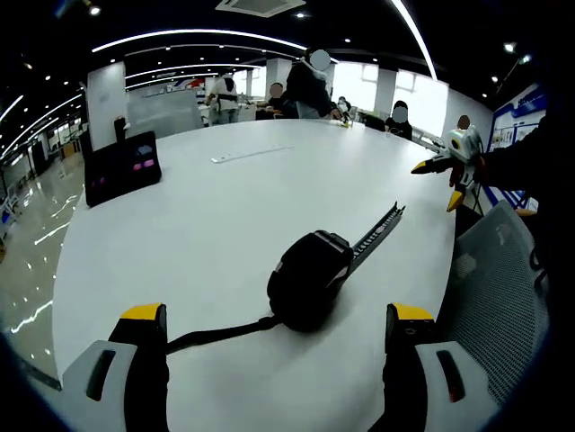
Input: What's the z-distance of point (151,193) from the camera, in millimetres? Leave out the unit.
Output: 361
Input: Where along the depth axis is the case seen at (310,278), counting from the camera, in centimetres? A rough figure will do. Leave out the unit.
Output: 13
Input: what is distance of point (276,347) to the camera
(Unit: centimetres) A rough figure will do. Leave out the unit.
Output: 15
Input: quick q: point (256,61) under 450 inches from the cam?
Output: Yes.
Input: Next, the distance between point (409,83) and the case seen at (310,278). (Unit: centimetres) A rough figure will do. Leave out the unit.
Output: 580
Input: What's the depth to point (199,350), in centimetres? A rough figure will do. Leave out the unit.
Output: 14
